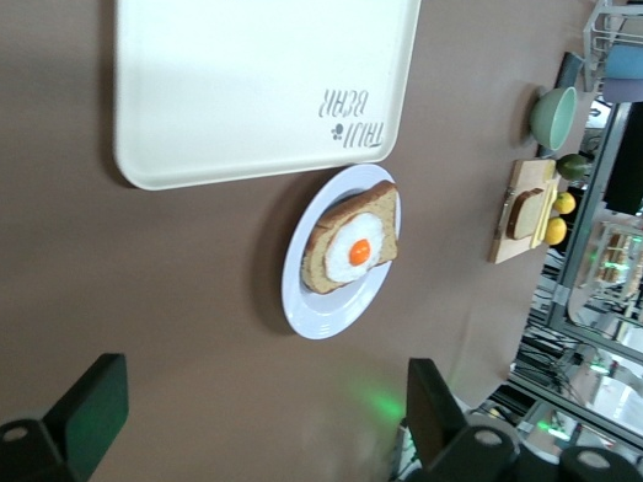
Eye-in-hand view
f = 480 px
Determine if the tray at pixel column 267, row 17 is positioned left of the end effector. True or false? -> True
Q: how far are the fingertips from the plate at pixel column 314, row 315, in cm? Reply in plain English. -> The plate at pixel column 314, row 315 sits 40.7cm from the gripper's fingertips.
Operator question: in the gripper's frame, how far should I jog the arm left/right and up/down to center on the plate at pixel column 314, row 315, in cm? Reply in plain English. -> To center the plate at pixel column 314, row 315 on the tool axis, the gripper moves 2.9cm right and 10.4cm down.
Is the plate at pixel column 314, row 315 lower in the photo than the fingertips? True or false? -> False.
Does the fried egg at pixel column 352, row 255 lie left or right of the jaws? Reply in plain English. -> Horizontally, the fried egg at pixel column 352, row 255 is offset from the gripper to the right.
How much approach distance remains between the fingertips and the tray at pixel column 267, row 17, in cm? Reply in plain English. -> The fingertips would come level with the tray at pixel column 267, row 17 after a forward move of 27.4cm.
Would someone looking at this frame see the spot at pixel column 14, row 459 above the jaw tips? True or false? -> False.
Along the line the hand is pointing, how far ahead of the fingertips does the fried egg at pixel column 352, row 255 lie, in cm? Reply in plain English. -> Ignoring sideways offset, the fried egg at pixel column 352, row 255 is ahead of the fingertips along the approach axis by 39.3cm.
